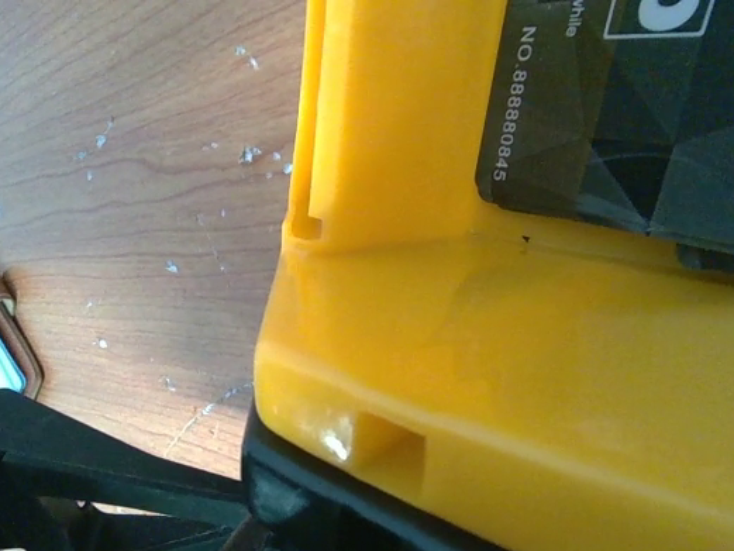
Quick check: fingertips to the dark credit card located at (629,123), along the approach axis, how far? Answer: ~1.0 inches
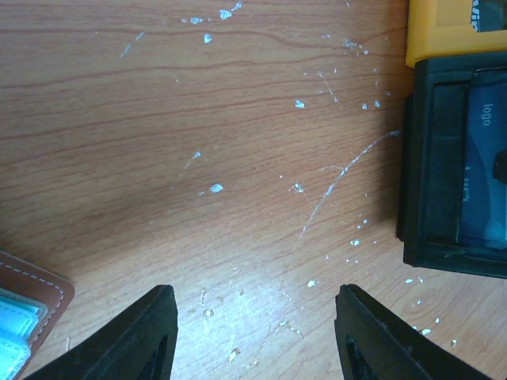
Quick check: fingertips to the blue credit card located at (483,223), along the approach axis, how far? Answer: ~2.9 inches
